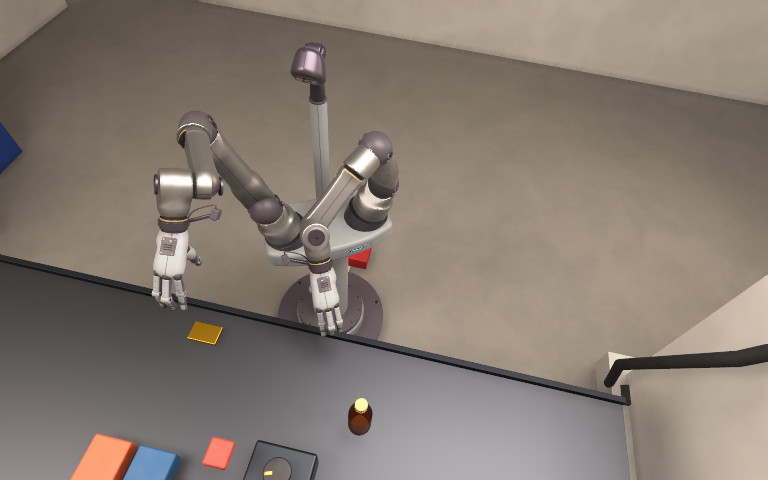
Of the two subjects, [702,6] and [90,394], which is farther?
[702,6]

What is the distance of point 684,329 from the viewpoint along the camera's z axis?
2.498 m

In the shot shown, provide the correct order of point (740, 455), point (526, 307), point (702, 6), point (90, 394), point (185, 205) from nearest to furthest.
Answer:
point (185, 205), point (90, 394), point (740, 455), point (526, 307), point (702, 6)

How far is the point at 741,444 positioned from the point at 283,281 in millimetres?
2011

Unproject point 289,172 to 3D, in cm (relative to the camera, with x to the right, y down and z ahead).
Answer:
(-61.6, -44.0, 297.9)

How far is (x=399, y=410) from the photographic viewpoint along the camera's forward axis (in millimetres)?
1304

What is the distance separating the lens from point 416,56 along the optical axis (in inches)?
152.52

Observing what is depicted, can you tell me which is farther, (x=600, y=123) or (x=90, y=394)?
(x=600, y=123)

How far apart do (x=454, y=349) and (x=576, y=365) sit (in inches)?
24.68

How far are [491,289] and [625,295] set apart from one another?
0.774 meters

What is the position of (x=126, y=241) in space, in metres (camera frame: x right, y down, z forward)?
(-1.453, 0.008, 2.578)

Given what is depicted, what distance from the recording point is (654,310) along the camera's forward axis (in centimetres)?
255.6

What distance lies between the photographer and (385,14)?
3.881m

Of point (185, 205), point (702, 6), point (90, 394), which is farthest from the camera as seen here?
point (702, 6)

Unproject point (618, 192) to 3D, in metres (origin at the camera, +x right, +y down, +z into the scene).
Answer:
(1.584, -0.321, 3.086)

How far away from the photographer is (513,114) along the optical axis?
350.3 centimetres

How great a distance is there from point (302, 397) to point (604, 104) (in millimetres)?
3451

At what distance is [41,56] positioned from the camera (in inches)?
138.25

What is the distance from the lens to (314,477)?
3.841 ft

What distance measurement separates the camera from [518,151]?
325.8 cm

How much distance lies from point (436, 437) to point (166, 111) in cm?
298.1

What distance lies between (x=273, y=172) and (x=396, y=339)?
4.527ft
